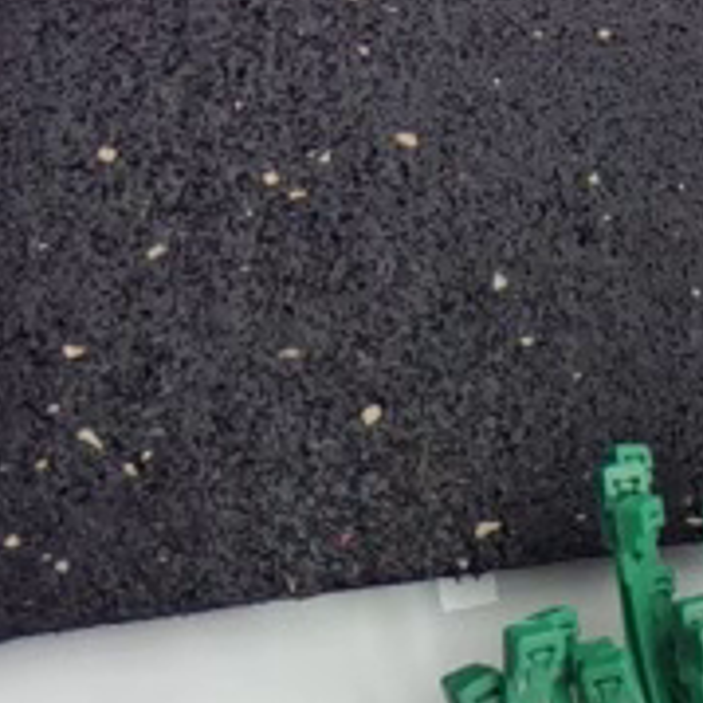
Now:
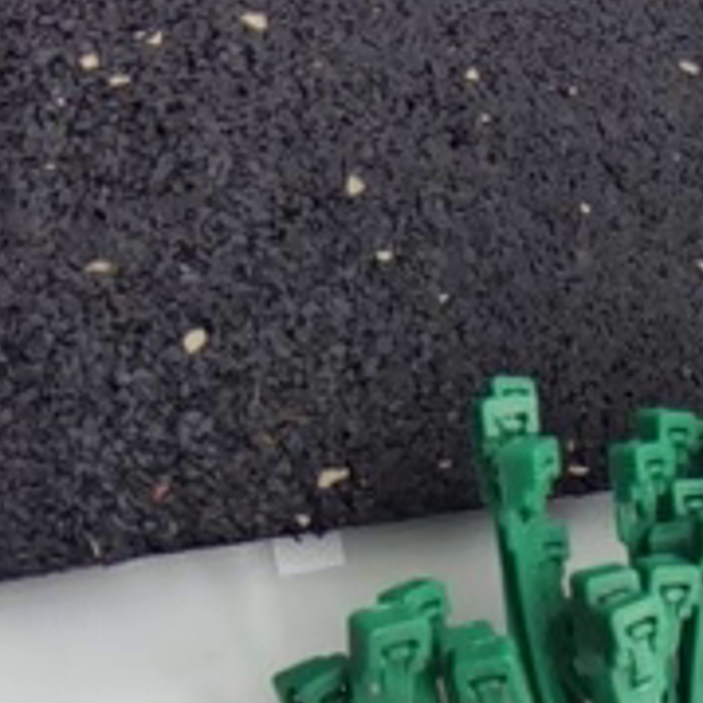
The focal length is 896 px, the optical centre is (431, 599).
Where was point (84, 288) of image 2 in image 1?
[278, 371]
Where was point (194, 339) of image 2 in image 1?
[371, 414]
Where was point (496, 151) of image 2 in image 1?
[618, 246]
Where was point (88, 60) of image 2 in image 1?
[270, 177]
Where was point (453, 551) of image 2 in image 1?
[587, 589]
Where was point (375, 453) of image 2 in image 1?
[522, 508]
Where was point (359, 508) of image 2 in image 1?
[509, 554]
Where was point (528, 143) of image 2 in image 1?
[645, 237]
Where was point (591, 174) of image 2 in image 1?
[700, 261]
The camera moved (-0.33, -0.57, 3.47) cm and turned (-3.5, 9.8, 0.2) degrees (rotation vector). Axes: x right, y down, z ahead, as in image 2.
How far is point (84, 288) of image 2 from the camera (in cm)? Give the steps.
Same point in image 1: (278, 371)
Lens distortion: too large to triangulate
Depth ≈ 14.9 cm
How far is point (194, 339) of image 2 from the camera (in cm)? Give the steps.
Same point in image 1: (371, 414)
Lens distortion: too large to triangulate
Depth ≈ 15.9 cm
